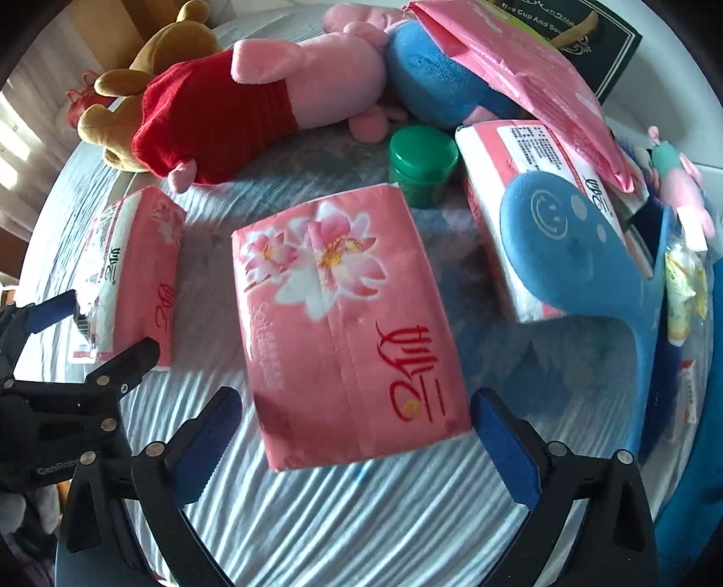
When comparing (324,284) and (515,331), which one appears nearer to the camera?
(324,284)

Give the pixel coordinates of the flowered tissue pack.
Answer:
(343, 320)

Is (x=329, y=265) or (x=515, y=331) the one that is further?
(x=515, y=331)

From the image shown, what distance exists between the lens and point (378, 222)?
10.7 cm

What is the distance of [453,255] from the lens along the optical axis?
0.494ft

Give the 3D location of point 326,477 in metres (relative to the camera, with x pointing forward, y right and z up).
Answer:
(0.126, -0.016, -0.089)

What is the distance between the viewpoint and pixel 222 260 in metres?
0.154

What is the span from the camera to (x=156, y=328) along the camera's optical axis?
13.4cm

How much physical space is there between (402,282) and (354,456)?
0.065 m

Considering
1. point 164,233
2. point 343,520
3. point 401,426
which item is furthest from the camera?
point 164,233

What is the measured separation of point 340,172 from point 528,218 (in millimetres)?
119

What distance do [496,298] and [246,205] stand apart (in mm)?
163

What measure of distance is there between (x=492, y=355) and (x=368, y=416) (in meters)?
0.085

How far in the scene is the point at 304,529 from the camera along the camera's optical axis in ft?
0.389

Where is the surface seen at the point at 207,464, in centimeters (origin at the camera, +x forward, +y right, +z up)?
(7.2, -4.9, -5.2)

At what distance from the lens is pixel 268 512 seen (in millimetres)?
122

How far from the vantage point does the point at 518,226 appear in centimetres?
9.0

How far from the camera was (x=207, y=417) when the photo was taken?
8.0 centimetres
